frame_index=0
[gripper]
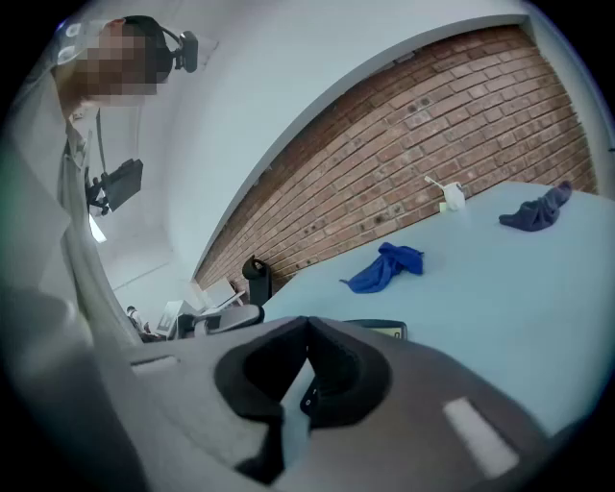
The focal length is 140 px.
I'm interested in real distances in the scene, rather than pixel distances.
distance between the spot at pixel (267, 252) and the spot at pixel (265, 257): 61 millimeters.
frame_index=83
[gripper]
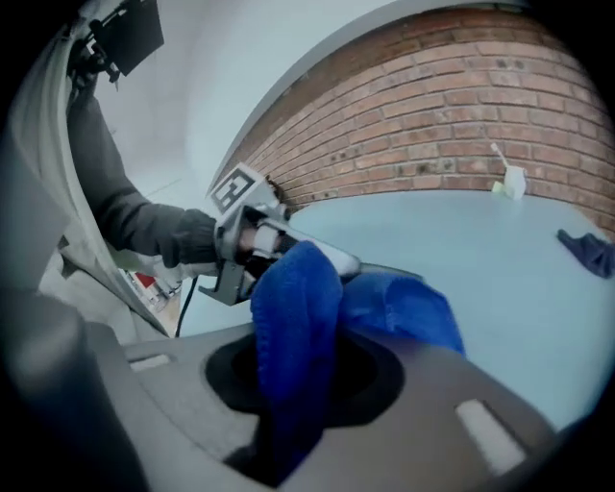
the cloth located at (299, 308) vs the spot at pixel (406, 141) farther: The spot at pixel (406, 141).
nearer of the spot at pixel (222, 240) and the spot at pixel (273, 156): The spot at pixel (222, 240).
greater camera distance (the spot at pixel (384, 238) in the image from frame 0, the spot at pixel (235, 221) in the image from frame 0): The spot at pixel (235, 221) in the image from frame 0.
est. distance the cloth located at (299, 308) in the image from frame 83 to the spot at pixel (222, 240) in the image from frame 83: 113 millimeters.
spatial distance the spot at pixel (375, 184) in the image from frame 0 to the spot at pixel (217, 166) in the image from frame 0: 1056 millimeters.
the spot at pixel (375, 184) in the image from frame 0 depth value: 604 millimeters.
